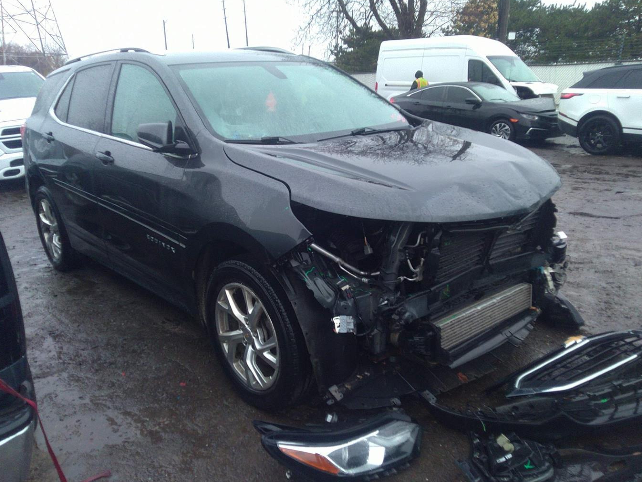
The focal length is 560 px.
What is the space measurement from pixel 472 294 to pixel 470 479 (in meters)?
1.01

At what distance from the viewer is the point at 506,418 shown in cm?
256

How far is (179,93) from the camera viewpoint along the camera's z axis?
3.31 metres

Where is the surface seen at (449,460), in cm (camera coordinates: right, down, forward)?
(61, 104, 266)

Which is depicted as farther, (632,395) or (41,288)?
(41,288)

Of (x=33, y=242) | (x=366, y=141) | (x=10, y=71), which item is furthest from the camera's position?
(x=10, y=71)

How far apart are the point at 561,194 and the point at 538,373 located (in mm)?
5839

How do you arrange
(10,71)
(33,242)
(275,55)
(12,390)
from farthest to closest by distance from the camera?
(10,71) > (33,242) > (275,55) > (12,390)

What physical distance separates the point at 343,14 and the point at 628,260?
2503cm

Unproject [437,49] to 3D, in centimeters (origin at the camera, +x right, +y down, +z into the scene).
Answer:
(316, -516, 1519)

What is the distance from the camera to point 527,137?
12278mm

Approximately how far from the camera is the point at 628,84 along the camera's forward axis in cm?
1100

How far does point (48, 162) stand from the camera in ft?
15.2

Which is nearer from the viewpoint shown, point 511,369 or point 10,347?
point 10,347

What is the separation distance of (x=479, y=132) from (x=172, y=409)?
2.59 m

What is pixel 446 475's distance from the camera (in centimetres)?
257

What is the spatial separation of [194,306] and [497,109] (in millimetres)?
10583

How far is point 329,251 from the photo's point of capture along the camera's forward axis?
2703 millimetres

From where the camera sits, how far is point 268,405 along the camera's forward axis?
2944 millimetres

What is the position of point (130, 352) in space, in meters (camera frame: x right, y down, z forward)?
(-1.28, 0.74, 3.75)

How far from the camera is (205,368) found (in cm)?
352

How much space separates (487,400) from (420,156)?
1374mm

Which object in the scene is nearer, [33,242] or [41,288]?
[41,288]
